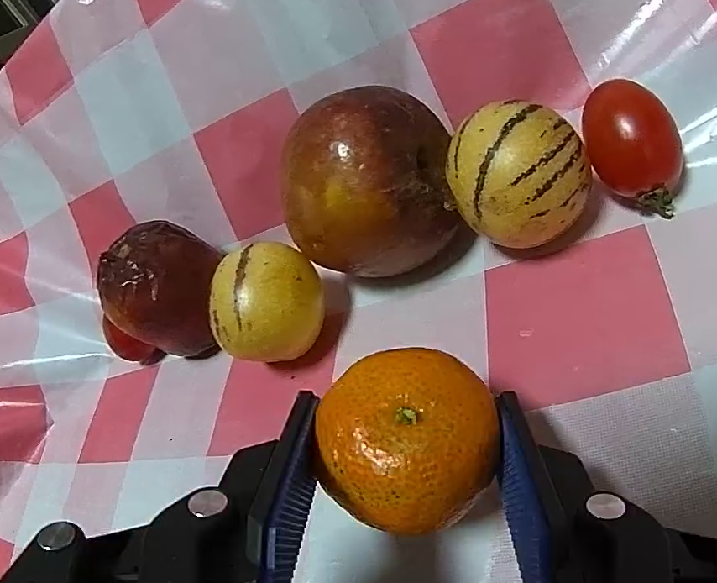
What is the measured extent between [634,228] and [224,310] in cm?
14.1

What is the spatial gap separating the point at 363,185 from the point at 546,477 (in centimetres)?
10.3

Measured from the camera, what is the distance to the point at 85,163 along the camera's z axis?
0.823 ft

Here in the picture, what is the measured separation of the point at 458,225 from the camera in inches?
7.59

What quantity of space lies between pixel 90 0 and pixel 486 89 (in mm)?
195

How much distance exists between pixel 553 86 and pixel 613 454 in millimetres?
136

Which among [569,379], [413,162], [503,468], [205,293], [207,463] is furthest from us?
[205,293]

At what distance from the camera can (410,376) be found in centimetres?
10.7

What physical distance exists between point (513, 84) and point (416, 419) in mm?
140

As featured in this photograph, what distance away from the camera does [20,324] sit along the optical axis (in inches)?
11.73

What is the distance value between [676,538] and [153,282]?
0.198m

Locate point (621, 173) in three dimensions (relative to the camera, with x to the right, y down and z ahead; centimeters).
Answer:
(8.1, -3.6, 14.2)

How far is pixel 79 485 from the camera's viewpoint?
232 mm

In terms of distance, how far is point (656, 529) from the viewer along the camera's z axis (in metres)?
0.064

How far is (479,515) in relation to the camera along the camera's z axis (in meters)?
0.122

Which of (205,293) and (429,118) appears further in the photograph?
(205,293)

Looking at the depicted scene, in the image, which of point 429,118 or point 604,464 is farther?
point 429,118

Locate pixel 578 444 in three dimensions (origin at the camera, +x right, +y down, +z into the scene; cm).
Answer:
(5.5, 3.9, 11.9)

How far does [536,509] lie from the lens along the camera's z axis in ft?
0.247

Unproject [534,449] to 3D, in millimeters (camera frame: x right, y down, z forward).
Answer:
(33, 31, 92)

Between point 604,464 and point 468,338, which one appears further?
point 468,338

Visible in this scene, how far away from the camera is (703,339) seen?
0.375 feet

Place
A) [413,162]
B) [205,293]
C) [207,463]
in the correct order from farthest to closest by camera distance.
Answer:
[205,293], [207,463], [413,162]
